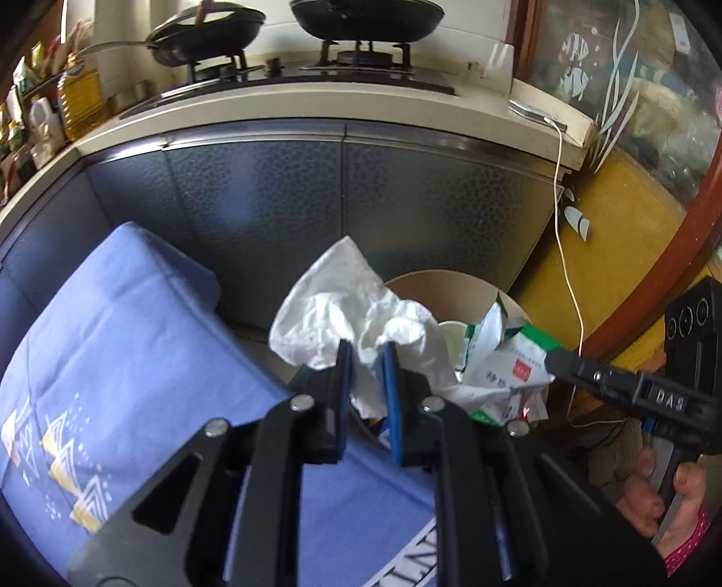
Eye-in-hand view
Distance (the crumpled white tissue near [334, 311], the point at [289, 95]):
352 mm
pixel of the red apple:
can't see any red apple
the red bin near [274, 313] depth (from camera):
no red bin visible
the beige round bin z distance from camera:
317 mm
the gas stove near [312, 67] depth:
419 mm
